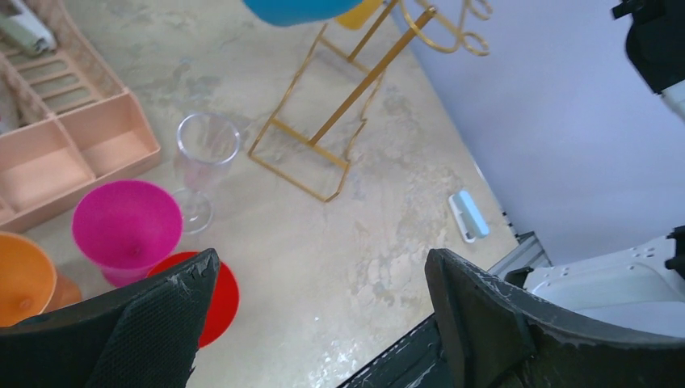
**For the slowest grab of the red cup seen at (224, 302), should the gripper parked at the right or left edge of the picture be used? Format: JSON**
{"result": "right"}

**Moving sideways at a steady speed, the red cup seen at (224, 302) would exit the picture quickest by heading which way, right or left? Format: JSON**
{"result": "left"}

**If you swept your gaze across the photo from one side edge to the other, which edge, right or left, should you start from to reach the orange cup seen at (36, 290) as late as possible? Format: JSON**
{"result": "right"}

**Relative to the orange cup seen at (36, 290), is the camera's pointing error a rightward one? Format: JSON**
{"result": "yes"}

